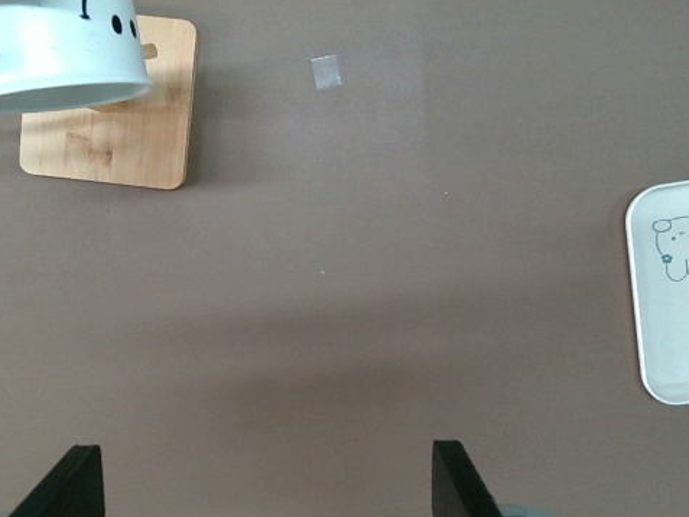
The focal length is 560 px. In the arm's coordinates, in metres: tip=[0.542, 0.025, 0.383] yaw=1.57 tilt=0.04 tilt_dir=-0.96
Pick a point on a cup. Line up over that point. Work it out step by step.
Cup: pixel (44, 13)
Going straight down, the gripper lands at: (310, 263)
Offset right in the image ≈ -0.111 m
Offset up in the image ≈ 0.160 m
Image right, in the arm's axes = (cos(yaw), sin(yaw)) = (cos(1.57), sin(1.57)) = (0.001, 1.000)
Image up, in the arm's axes = (-sin(yaw), cos(yaw)) = (-1.000, 0.001)
Move = offset right · image right + offset up · image up = -0.111 · (0.001, 1.000) + 0.160 · (-1.000, 0.001) = (-0.160, -0.111) m
New position = tip + move = (0.542, 0.025) + (-0.160, -0.111) = (0.382, -0.086) m
Length of the move = √((-0.160)² + (-0.111)²) = 0.195 m
Lined up already (within 0.02 m)? 0.195 ≥ 0.02, so no
